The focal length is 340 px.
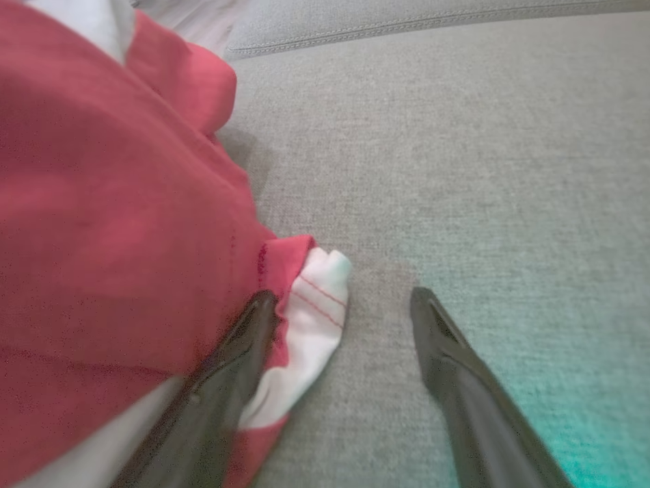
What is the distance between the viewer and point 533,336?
0.272 ft

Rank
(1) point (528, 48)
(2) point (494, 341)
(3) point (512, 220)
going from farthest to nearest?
(1) point (528, 48) > (3) point (512, 220) > (2) point (494, 341)

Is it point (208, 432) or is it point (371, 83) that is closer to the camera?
point (208, 432)

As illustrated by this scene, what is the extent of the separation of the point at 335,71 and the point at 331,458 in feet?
0.674

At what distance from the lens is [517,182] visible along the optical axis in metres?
0.117

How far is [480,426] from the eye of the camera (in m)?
0.061

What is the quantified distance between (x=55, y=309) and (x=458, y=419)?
0.252ft

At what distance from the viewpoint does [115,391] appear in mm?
61

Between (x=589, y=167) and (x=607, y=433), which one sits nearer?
(x=607, y=433)

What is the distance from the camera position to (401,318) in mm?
93

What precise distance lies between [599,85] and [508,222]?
0.330ft

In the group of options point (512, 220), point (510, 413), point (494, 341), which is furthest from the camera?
point (512, 220)

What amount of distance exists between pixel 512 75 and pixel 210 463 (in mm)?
200

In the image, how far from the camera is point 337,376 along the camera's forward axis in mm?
87

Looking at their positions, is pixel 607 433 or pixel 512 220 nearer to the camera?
pixel 607 433

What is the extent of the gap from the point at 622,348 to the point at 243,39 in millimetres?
505

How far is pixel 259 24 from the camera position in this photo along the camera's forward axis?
451mm

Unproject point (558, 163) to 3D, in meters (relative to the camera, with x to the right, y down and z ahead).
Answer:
(0.084, -0.029, 0.120)

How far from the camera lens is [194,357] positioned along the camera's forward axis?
7.6cm

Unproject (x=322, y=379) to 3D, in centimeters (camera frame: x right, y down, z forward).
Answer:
(-0.1, 3.6, 8.8)

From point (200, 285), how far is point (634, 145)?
156 millimetres

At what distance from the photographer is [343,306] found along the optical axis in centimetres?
9.7

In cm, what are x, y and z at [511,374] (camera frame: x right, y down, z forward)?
(4.6, 3.2, 7.8)
